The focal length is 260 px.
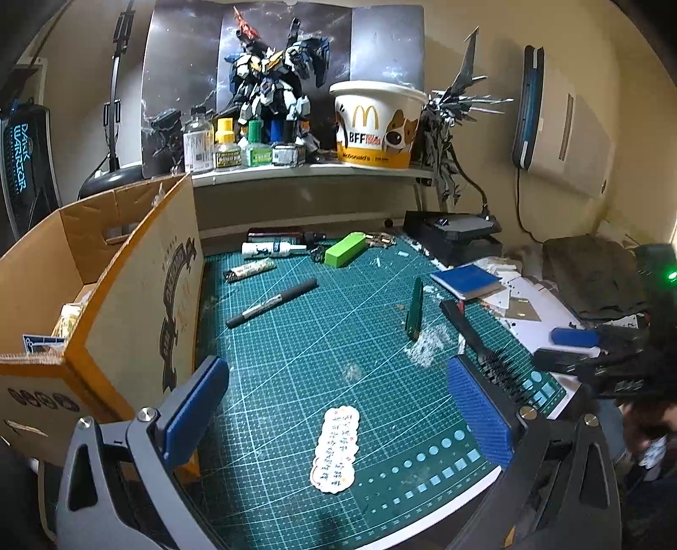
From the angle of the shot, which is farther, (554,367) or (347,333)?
(347,333)

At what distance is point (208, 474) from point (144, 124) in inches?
18.89

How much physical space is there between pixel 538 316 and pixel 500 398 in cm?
38.0

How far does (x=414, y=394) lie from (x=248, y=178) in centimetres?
36.2

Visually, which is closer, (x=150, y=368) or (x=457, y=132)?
(x=150, y=368)

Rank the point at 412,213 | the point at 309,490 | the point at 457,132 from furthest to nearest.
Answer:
the point at 457,132 > the point at 412,213 > the point at 309,490

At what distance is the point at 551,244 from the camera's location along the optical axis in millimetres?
702

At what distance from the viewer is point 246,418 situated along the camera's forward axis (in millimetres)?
195

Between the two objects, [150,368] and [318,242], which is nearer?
[150,368]

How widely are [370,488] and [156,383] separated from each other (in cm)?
16.8

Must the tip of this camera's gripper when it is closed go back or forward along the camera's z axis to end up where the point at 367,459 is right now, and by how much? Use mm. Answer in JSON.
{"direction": "forward", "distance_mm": 41}

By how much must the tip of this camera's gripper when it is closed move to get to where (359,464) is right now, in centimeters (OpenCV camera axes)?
(1.7, 10.6, 3.8)

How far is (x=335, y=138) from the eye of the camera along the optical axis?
0.47 m

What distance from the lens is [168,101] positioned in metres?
0.29

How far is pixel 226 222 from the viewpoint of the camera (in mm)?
449

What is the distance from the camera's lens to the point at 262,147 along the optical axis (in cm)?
36.3

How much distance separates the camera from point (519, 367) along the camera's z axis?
0.816 feet

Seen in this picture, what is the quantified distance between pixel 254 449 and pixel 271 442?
15mm

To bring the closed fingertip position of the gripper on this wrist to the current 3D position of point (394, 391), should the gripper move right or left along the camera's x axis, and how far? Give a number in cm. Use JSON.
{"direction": "right", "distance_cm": 5.4}

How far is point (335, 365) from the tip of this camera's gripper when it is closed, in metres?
0.13

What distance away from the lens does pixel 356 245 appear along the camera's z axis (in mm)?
437

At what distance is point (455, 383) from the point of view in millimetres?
98

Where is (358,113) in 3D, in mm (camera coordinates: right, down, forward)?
(32, -265, 345)

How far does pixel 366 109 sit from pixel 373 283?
0.27m

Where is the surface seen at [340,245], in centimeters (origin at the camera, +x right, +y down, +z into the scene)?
(0.4, -6.2, 42.5)

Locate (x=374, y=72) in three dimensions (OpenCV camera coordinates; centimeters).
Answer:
(7.8, -44.9, 41.7)

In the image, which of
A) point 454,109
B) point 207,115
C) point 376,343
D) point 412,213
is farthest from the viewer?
point 412,213
